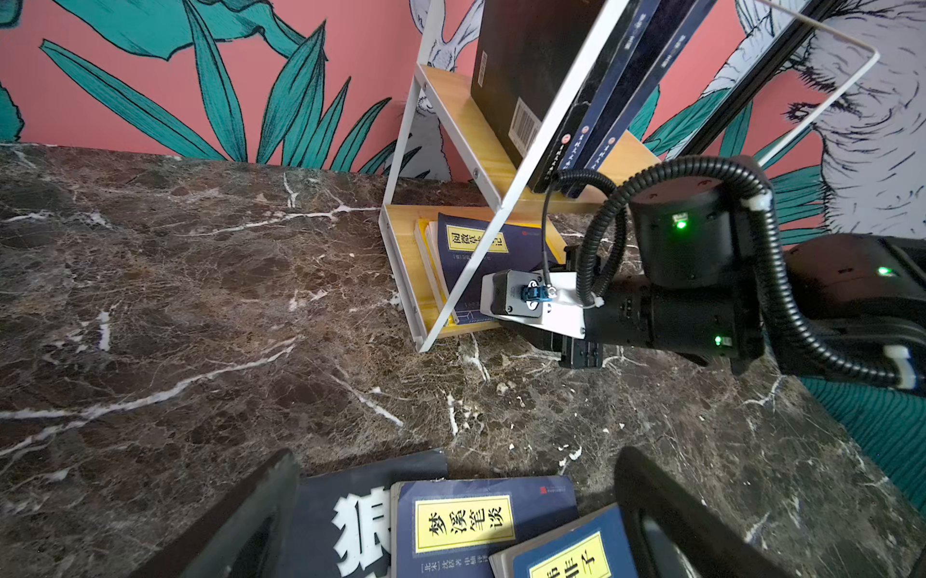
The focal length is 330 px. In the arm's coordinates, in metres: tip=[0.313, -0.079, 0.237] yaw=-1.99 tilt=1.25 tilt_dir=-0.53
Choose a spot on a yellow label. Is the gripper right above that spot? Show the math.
Yellow label: pixel (458, 522)
Where the gripper would land: (361, 556)
Gap right in the image ≈ 0.073 m
Gap up in the image ≈ 0.020 m
Image right, in the arm's axes = (cos(yaw), sin(yaw)) = (cos(-1.99), sin(-1.99)) = (-0.407, -0.913)
Image up, in the arm's axes = (-sin(yaw), cos(yaw)) = (0.913, -0.407)
Move = gap right · image right + gap up · image up = 0.073 · (-0.407, -0.913) + 0.020 · (0.913, -0.407) = (-0.011, -0.075) m
Goal = tip + move = (0.313, -0.079) + (-0.011, -0.075) = (0.302, -0.154) m
Length of the move = √((-0.011)² + (-0.075)²) = 0.076 m
Lined up (within 0.02 m)? 0.076 ≥ 0.02, so no
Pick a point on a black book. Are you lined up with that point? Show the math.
Black book: pixel (532, 37)
Where the gripper would land: (361, 556)
Gap right in the image ≈ 0.039 m
Gap up in the image ≈ 0.234 m
Image right, in the arm's axes = (cos(yaw), sin(yaw)) = (cos(-1.99), sin(-1.99)) = (-0.407, -0.913)
Image up, in the arm's axes = (-sin(yaw), cos(yaw)) = (0.913, -0.407)
Move = gap right · image right + gap up · image up = 0.039 · (-0.407, -0.913) + 0.234 · (0.913, -0.407) = (0.198, -0.131) m
Goal = tip + move = (0.313, -0.079) + (0.198, -0.131) = (0.511, -0.210) m
Length of the move = √(0.198² + (-0.131)²) = 0.237 m
Lined up (within 0.02 m)? 0.237 ≥ 0.02, so no
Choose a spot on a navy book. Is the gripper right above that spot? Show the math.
Navy book: pixel (516, 247)
Where the gripper would land: (361, 556)
Gap right in the image ≈ 0.139 m
Gap up in the image ≈ 0.293 m
Image right, in the arm's axes = (cos(yaw), sin(yaw)) = (cos(-1.99), sin(-1.99)) = (-0.407, -0.913)
Image up, in the arm's axes = (-sin(yaw), cos(yaw)) = (0.913, -0.407)
Move = gap right · image right + gap up · image up = 0.139 · (-0.407, -0.913) + 0.293 · (0.913, -0.407) = (0.211, -0.246) m
Goal = tip + move = (0.313, -0.079) + (0.211, -0.246) = (0.524, -0.325) m
Length of the move = √(0.211² + (-0.246)²) = 0.324 m
Lined up (within 0.02 m)? 0.324 ≥ 0.02, so no
